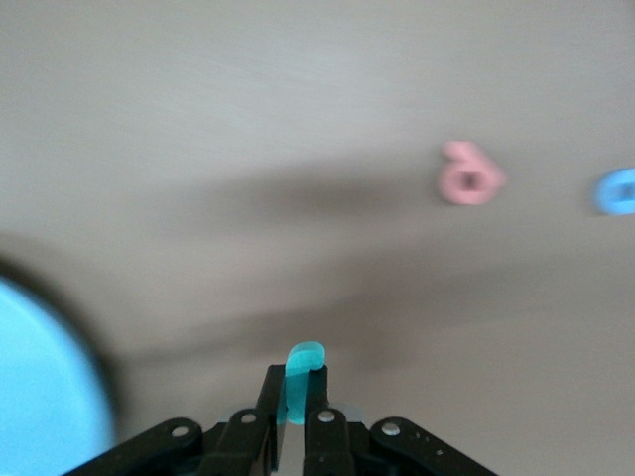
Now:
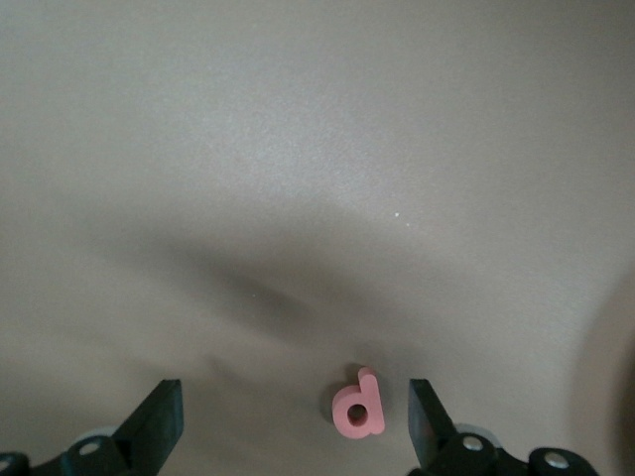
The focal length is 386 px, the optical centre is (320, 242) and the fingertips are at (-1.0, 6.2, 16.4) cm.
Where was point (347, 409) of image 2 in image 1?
[461, 181]
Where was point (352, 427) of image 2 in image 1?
[473, 193]
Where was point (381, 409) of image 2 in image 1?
[491, 164]
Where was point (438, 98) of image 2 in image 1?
out of view
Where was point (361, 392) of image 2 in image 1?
[464, 159]
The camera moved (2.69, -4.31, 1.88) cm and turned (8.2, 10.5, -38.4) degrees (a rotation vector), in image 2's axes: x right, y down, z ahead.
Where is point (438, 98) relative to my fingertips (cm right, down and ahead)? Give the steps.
Same point in image 1: out of view, so can't triangulate
Depth ~ 18.1 cm
Right of the camera = (x - centre x) * depth / focal length = (438 - 320) * 18.1 / 386 = 5.5 cm
Down from the camera = (y - centre y) * depth / focal length = (98 - 242) * 18.1 / 386 = -6.8 cm
From the fingertips = (right, down, depth) - fingertips = (5.5, -6.8, 18.1) - (-1.0, 6.2, 16.4) = (6.5, -13.0, 1.7) cm
Between the fingers? no
